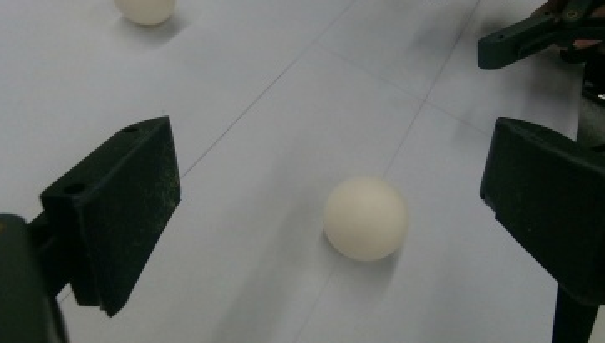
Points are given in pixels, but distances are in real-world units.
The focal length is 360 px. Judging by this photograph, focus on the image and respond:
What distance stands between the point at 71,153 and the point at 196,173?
2.55 inches

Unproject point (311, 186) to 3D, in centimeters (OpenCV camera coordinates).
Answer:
(0.5, 0.8, 20.2)

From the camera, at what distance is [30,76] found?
0.211 meters

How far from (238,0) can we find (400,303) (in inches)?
9.67

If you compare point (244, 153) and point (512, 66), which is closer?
point (244, 153)

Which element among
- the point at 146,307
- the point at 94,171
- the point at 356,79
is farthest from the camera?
the point at 356,79

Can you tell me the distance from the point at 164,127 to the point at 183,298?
0.320 feet

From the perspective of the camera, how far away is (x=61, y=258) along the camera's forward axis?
0.066m

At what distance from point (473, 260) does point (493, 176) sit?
0.119m

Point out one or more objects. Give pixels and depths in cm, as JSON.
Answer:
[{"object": "plain egg", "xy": [366, 220], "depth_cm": 15.7}]

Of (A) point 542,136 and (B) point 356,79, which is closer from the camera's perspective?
(A) point 542,136

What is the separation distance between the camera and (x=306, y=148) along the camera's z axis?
0.711ft

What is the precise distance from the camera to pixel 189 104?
0.719 feet

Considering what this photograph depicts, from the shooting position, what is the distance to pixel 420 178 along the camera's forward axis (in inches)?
8.61

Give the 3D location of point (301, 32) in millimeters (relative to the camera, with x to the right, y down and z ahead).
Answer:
(-1, -106, 275)

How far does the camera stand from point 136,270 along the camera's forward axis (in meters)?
0.079

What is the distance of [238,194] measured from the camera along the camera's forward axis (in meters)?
0.192

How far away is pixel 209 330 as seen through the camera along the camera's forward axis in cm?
15.5
